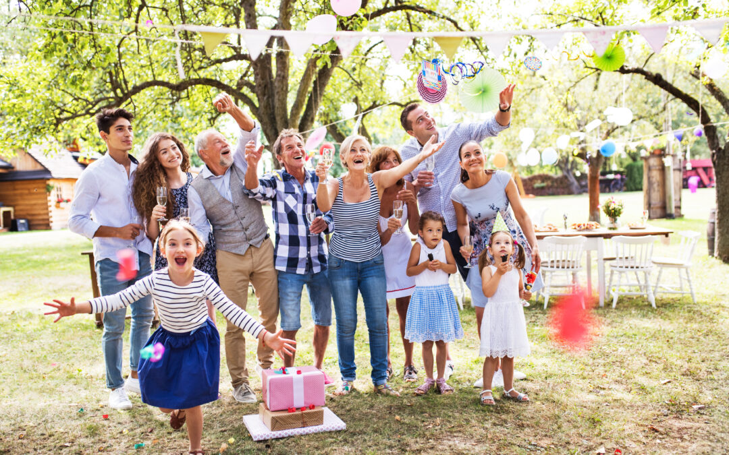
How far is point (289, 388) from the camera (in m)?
3.426
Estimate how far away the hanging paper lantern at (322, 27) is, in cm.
472.3
